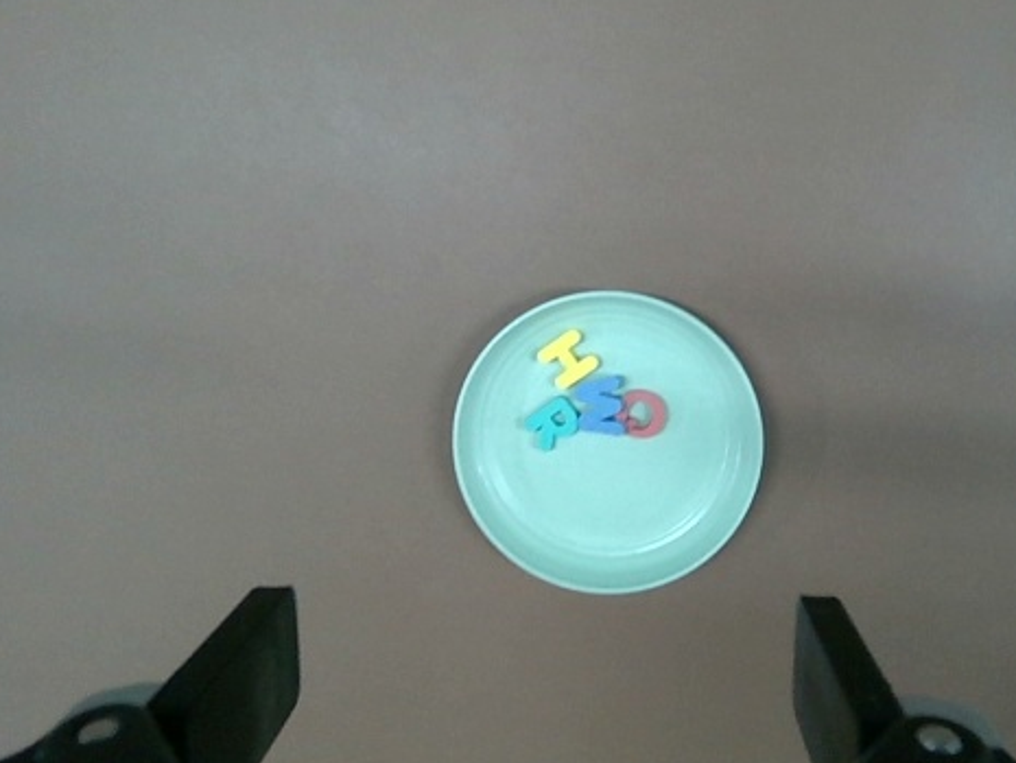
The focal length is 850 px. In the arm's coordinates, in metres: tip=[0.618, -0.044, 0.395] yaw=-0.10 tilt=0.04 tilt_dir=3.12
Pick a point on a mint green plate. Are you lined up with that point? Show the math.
Mint green plate: at (597, 514)
Where the gripper would land: (612, 356)
Offset right in the picture ≈ -0.012 m
Offset up in the picture ≈ -0.107 m
Picture right, in the arm's axes = (cos(yaw), sin(yaw)) = (cos(-0.10), sin(-0.10)) = (0.995, -0.100)
Picture up, in the arm's axes = (-sin(yaw), cos(yaw)) = (0.100, 0.995)
Move = offset right · picture right + offset up · picture up = -0.012 · (0.995, -0.100) + (-0.107) · (0.100, 0.995) = (-0.023, -0.105) m
New position = tip + move = (0.618, -0.044) + (-0.023, -0.105) = (0.595, -0.149) m
Distance to move = √((-0.023)² + (-0.105)²) = 0.107 m
Lined up (within 0.02 m)? 0.107 ≥ 0.02, so no
